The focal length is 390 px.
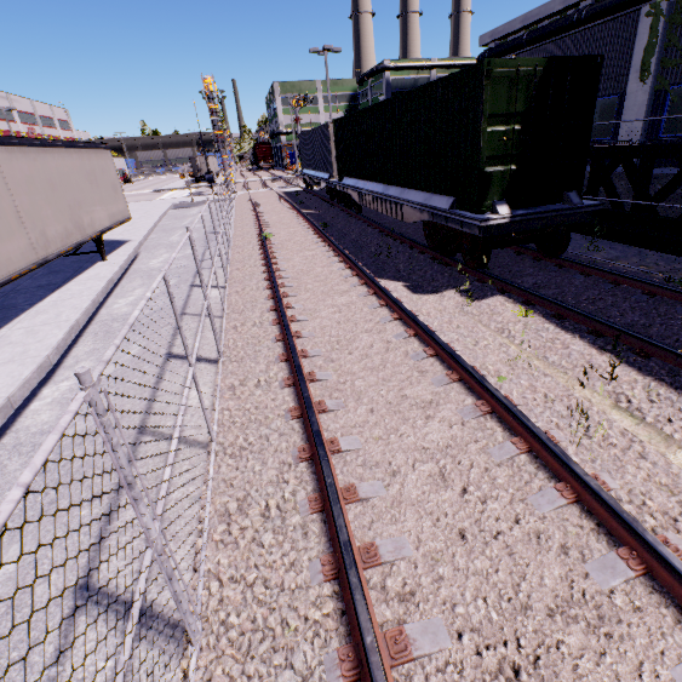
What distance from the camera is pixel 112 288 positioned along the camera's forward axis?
12116 millimetres

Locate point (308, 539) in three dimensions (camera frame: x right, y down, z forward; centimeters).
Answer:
(-26, 161, 325)

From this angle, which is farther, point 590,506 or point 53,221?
point 53,221

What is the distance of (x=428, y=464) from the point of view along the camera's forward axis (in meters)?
3.85

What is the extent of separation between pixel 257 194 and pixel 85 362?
2604 centimetres

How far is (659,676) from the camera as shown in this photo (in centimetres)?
224

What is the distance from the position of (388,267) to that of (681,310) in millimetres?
6111

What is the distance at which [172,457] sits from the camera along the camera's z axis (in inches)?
115

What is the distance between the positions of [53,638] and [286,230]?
14.4 metres

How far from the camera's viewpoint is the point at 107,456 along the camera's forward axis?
4.81m

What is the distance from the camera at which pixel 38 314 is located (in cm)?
911

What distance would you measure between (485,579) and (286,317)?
504cm

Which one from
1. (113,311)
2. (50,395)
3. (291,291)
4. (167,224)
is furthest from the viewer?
(167,224)

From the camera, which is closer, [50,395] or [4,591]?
[4,591]

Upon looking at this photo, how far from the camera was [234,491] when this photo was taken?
12.8ft

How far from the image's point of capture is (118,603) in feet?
10.4

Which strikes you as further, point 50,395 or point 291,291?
point 291,291

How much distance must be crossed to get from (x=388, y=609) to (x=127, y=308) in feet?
32.8

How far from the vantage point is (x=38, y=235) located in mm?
9572

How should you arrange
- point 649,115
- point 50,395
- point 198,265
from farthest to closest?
point 649,115
point 50,395
point 198,265

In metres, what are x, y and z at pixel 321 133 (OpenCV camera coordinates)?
(-1.01, -11.19, 20.43)

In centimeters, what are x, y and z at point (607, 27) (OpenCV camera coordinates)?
(999, -1176, 1355)

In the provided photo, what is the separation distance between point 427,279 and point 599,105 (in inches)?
507
